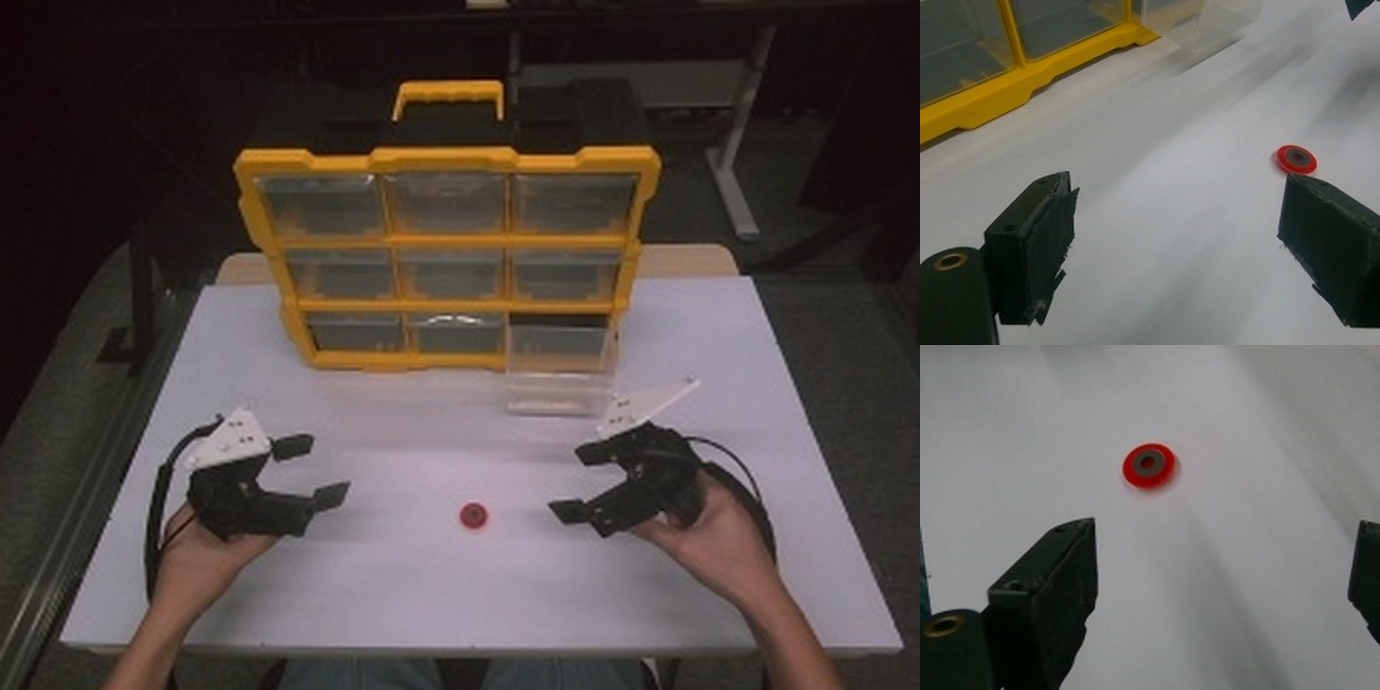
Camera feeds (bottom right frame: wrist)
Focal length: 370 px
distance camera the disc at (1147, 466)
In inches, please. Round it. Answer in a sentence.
In this image, the depth of the disc at (1147, 466) is roughly 8 in.
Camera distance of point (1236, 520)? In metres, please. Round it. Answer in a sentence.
Along the camera's viewing axis, point (1236, 520) is 0.19 m out.
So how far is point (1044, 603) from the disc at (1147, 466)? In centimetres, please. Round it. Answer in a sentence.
Taking depth into account, point (1044, 603) and the disc at (1147, 466) are 15 cm apart.
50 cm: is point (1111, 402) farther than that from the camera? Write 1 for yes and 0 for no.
0
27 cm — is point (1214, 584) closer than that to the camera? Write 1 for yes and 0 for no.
1
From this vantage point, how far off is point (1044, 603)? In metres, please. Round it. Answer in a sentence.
In this image, the depth of point (1044, 603) is roughly 0.07 m.
